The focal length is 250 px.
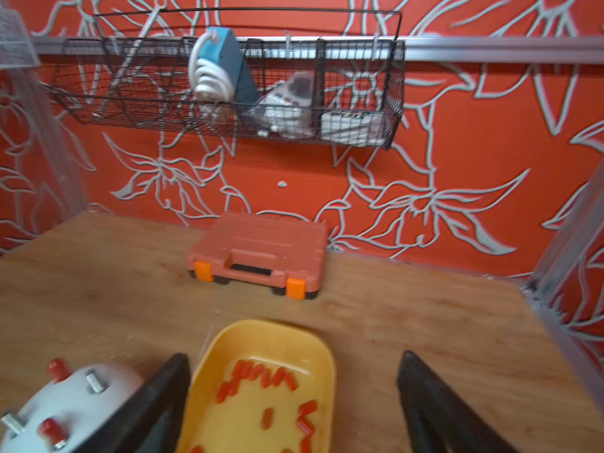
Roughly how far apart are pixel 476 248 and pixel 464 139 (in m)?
0.242

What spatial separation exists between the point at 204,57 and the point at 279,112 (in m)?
0.114

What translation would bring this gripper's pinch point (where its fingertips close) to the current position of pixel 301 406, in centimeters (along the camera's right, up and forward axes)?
(0.2, -16.7, 23.5)

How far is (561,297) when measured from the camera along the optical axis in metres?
0.523

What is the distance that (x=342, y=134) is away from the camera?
372mm

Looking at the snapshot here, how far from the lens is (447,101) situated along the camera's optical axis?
0.480 m

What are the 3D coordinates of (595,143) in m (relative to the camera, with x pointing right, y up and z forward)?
(0.522, 0.138, 0.465)

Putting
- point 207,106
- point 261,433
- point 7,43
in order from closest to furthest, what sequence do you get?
point 261,433, point 207,106, point 7,43

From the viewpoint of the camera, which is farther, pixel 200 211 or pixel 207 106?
pixel 200 211

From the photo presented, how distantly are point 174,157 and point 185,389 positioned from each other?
66.3 centimetres

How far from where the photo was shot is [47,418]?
0.203 metres

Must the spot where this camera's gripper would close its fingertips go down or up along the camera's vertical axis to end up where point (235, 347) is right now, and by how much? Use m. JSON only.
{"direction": "down", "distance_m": 0.120}

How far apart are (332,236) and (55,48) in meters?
0.738

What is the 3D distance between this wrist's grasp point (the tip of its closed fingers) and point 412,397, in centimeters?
4.1

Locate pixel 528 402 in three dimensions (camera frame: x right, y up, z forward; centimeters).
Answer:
(30.7, -22.3, 35.9)

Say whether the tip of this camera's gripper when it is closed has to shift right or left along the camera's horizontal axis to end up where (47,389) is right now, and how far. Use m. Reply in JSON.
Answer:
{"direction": "left", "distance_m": 0.240}

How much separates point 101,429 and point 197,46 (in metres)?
0.361

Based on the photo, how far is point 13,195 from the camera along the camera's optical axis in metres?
0.606

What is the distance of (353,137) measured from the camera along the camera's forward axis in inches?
14.55

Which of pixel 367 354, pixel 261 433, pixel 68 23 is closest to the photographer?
pixel 261 433

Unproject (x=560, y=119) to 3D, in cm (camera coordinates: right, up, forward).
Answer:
(45.7, 17.8, 45.9)

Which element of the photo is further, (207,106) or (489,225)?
(489,225)

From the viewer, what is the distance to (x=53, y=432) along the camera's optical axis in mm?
202

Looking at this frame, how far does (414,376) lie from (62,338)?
21.35 inches

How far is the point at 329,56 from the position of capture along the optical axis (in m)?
0.442

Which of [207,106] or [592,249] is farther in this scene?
[592,249]

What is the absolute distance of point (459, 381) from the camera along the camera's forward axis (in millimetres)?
375
